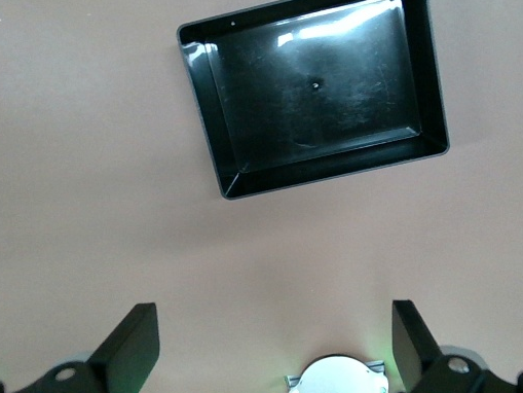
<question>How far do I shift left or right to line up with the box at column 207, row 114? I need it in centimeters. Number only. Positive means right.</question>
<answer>-12</answer>
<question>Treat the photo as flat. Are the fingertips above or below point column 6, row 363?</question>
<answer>above</answer>
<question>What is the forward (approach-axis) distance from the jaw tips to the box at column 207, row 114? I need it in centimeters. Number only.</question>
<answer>40</answer>
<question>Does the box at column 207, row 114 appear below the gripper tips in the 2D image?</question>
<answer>no</answer>
